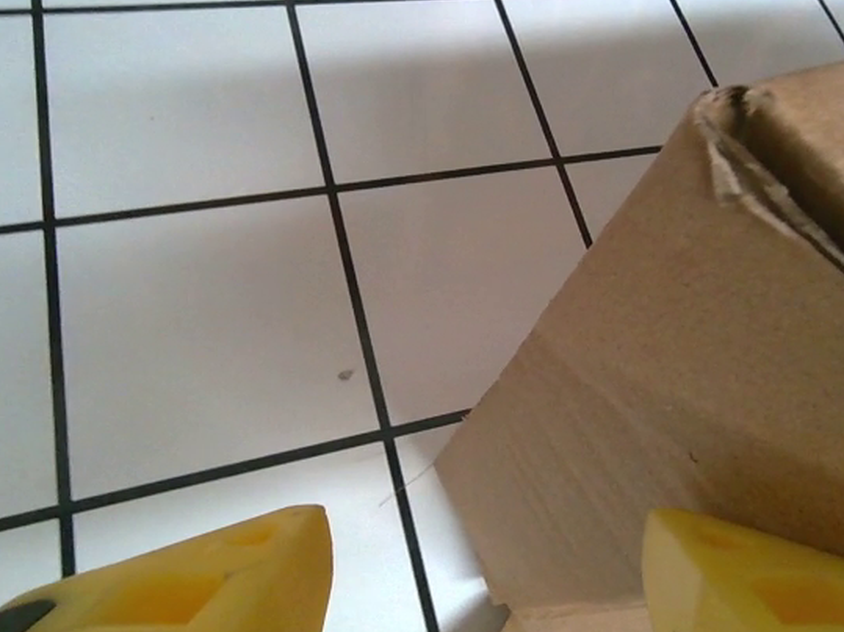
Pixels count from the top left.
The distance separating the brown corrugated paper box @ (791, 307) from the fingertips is five centimetres.
